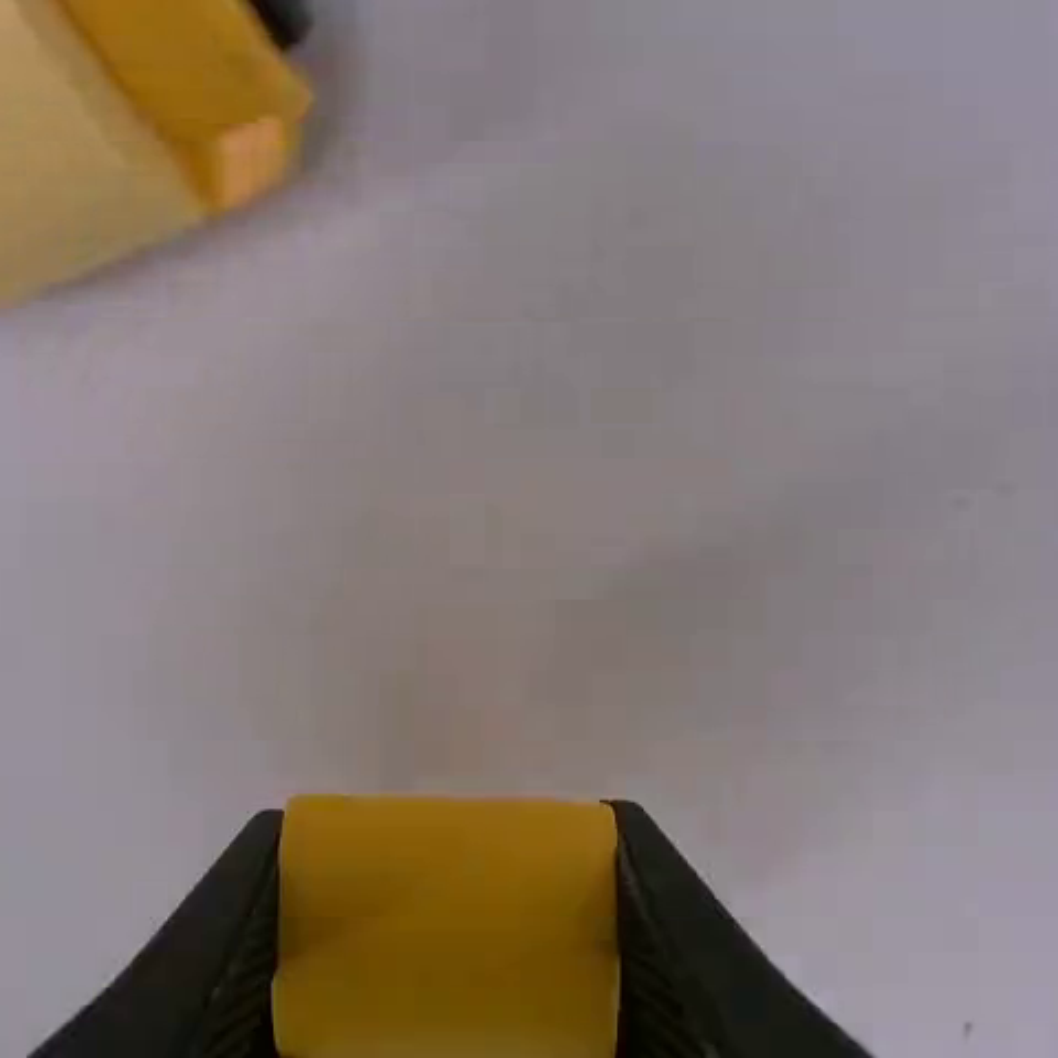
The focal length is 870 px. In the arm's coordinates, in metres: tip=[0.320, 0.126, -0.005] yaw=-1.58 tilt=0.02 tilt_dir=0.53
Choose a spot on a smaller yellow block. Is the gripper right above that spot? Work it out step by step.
Smaller yellow block: at (446, 929)
Spot straight below the gripper: (458, 856)
Error right in the picture ≈ -0.001 m
Error up in the picture ≈ 0.007 m (measured parallel to the ground, though from here the point appears below the landing spot)
Picture right, in the arm's axes = (cos(yaw), sin(yaw)) = (cos(-1.58), sin(-1.58)) = (-0.009, -1.000)
Picture up, in the arm's axes = (-sin(yaw), cos(yaw)) = (1.000, -0.009)
Move = error right × picture right + error up × picture up = -0.001 × (-0.009, -1.000) + 0.007 × (1.000, -0.009) = (0.007, 0.001) m
New position = tip + move = (0.320, 0.126) + (0.007, 0.001) = (0.327, 0.127) m
Distance to move = √(0.007² + 0.001²) = 0.007 m
Lined up (within 0.02 m)? 0.007 < 0.02, so yes
